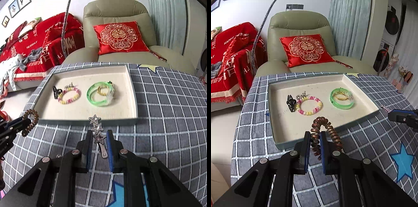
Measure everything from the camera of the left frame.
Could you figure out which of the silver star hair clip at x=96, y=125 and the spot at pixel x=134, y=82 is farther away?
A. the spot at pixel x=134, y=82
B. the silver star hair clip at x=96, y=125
A. the spot at pixel x=134, y=82
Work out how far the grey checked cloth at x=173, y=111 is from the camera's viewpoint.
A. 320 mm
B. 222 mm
B. 222 mm
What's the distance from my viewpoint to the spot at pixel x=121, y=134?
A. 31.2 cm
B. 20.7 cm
B. 20.7 cm
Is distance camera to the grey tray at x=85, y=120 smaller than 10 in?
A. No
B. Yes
B. Yes
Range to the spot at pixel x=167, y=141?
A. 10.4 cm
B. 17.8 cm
B. 17.8 cm
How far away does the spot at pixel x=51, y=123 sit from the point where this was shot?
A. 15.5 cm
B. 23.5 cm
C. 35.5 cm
B. 23.5 cm
